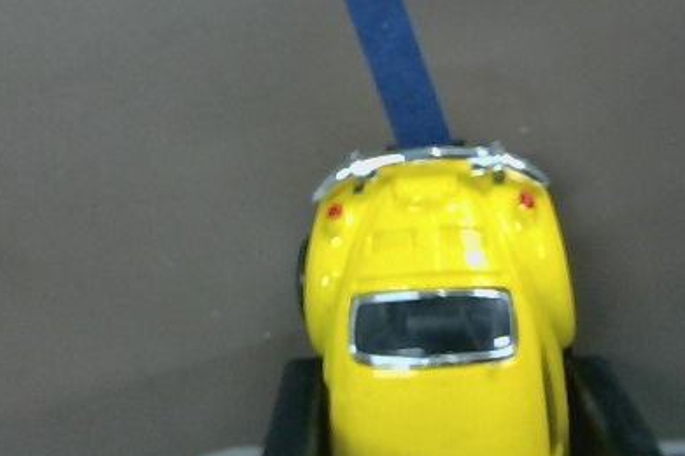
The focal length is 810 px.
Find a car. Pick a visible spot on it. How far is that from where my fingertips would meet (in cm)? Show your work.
Where the fingertips would meet: pixel (445, 404), depth ≈ 16.0 cm
Car: pixel (438, 295), depth ≈ 12.8 cm
Forward = object depth - fingertip depth = 12.8 - 16.0 = -3.2 cm
Right of the fingertips ≈ -0.3 cm
Down from the fingertips ≈ -2.9 cm
Total distance = sqrt(forward^2 + right^2 + down^2) = sqrt((-3.2)^2 + (-0.3)^2 + (-2.9)^2) = 4.3 cm
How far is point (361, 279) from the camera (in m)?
0.132
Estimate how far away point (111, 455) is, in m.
0.178
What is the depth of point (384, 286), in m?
0.130
